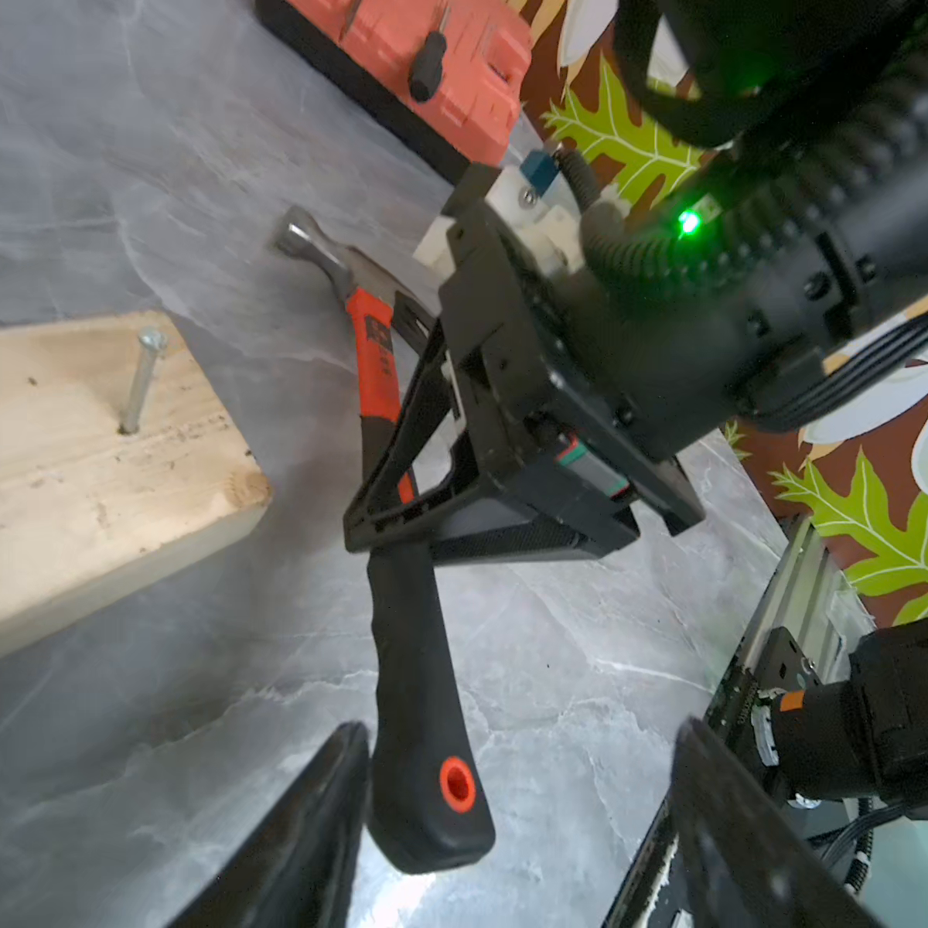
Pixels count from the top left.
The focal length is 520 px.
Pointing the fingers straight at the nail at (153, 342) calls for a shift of 9.8 cm left and 5.1 cm up.
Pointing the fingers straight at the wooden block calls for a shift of 13.5 cm left and 1.0 cm up.
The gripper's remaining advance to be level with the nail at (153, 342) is 7.6 cm.
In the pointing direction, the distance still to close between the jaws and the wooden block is 6.0 cm.
